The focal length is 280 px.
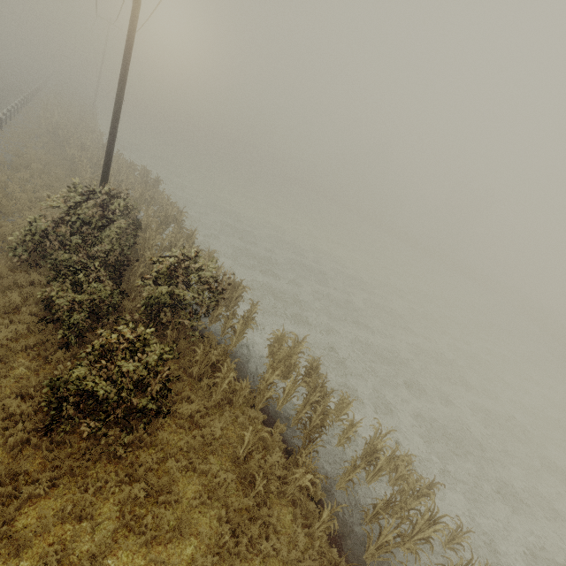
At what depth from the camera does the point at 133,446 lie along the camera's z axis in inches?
283

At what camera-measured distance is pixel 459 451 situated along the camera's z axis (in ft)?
40.1

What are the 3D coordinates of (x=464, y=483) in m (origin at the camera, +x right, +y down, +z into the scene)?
(6.94, 7.65, 10.80)

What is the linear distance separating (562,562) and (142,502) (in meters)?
13.8

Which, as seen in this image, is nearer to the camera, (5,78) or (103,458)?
(103,458)

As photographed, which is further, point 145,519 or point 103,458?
point 103,458

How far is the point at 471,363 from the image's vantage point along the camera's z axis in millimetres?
20953

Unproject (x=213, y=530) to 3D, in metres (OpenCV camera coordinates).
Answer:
(-1.50, 5.35, 6.13)

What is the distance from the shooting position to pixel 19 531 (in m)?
5.22

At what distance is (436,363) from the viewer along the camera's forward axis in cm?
1866

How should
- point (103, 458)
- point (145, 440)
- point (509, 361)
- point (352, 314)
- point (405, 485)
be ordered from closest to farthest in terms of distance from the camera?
point (103, 458) < point (145, 440) < point (405, 485) < point (352, 314) < point (509, 361)

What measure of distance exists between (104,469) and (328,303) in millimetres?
15315

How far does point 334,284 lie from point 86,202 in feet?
57.8

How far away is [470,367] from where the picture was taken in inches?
798

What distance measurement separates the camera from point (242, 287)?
13.8 m

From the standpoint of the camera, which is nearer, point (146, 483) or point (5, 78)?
point (146, 483)

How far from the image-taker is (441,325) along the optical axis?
25.8 meters

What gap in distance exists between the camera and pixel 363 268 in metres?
31.6

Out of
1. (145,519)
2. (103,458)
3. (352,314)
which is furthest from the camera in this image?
(352,314)

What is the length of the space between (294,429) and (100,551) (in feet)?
18.8

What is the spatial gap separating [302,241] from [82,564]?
2808 cm
